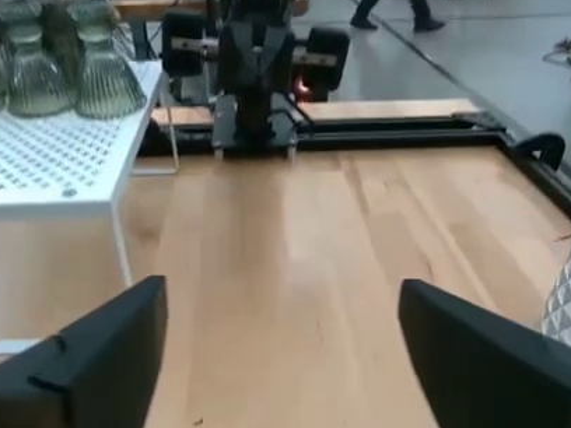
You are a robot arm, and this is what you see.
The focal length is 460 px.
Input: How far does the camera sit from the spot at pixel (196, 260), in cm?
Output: Looks like 47.6 cm.
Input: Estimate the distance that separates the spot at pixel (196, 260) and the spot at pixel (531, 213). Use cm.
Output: Just about 39.6 cm.
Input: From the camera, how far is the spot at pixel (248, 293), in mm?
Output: I'd say 439 mm.
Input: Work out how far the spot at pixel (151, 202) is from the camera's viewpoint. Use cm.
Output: Close to 56.6 cm.
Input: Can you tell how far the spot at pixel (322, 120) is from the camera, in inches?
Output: About 28.5 in.
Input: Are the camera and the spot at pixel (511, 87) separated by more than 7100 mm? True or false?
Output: False.
